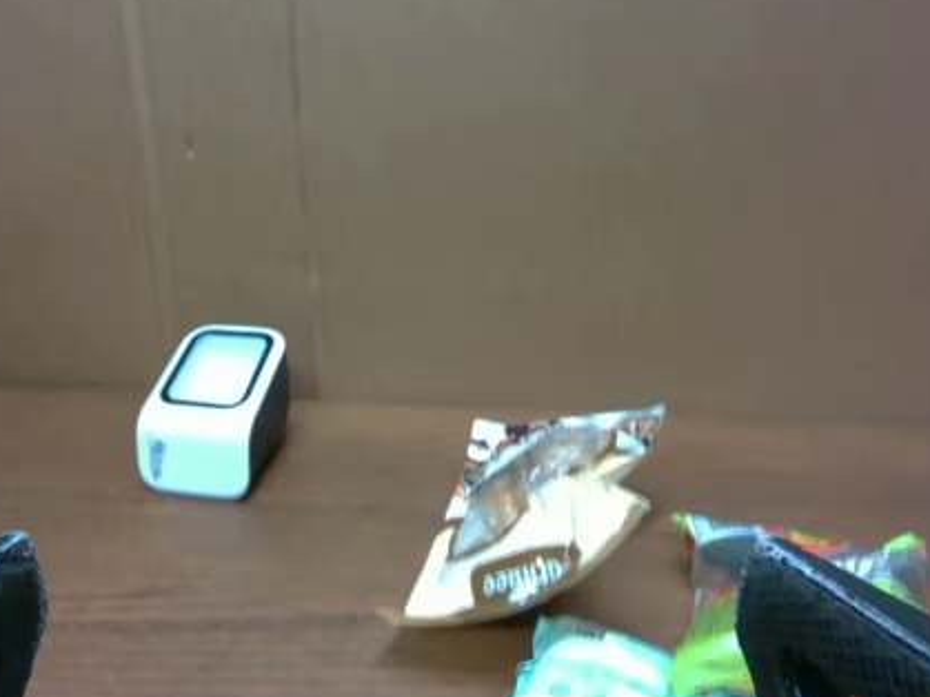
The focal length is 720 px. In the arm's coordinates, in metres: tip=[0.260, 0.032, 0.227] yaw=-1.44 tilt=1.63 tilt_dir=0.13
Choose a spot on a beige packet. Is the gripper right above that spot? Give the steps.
Beige packet: pixel (538, 547)
Where the gripper would land: below the image
Error right in the image ≈ 0.072 m
Error up in the image ≈ 0.245 m
Image right, in the arm's axes = (cos(yaw), sin(yaw)) = (cos(-1.44), sin(-1.44)) = (0.130, -0.991)
Image up, in the arm's axes = (-sin(yaw), cos(yaw)) = (0.991, 0.130)
Move = error right × image right + error up × image up = 0.072 × (0.130, -0.991) + 0.245 × (0.991, 0.130) = (0.252, -0.040) m
New position = tip + move = (0.260, 0.032) + (0.252, -0.040) = (0.512, -0.008) m
Distance to move = √(0.252² + (-0.040)²) = 0.255 m
Lined up (within 0.02 m)? 0.255 ≥ 0.02, so no
